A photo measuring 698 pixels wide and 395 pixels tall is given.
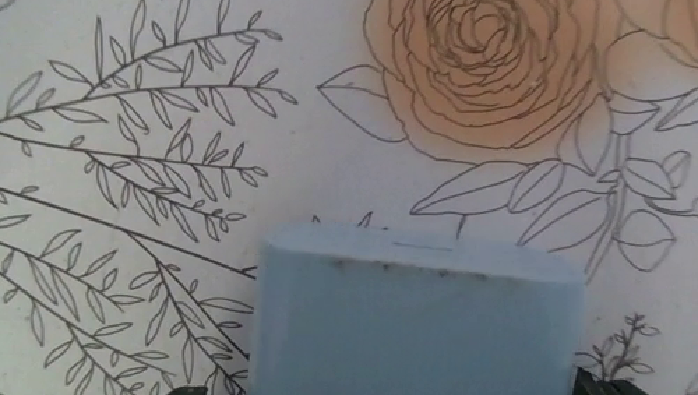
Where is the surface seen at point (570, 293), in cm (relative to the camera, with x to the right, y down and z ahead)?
(2.9, 1.2, 7.5)

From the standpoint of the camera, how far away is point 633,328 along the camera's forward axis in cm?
9.4

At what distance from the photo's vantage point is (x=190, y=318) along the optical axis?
10.3cm

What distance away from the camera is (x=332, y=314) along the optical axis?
0.250ft

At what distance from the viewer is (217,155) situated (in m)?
0.100

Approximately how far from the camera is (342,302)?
0.076 m

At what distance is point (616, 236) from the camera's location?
0.093 metres

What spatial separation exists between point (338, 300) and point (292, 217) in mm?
27

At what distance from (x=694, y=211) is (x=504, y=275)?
0.040 metres

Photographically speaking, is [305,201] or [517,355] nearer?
[517,355]

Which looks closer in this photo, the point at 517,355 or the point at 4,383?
the point at 517,355

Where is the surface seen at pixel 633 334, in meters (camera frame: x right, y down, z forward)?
(0.046, 0.022, 0.094)

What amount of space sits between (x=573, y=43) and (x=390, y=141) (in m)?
0.033

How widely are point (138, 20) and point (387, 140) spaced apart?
4.5cm

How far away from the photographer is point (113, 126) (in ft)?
0.335

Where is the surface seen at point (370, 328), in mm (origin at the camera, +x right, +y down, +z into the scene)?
(3, 17, 76)

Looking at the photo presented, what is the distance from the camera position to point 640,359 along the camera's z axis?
0.094 meters

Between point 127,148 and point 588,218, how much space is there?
76mm

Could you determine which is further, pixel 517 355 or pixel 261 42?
pixel 261 42

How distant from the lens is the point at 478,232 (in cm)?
9.6
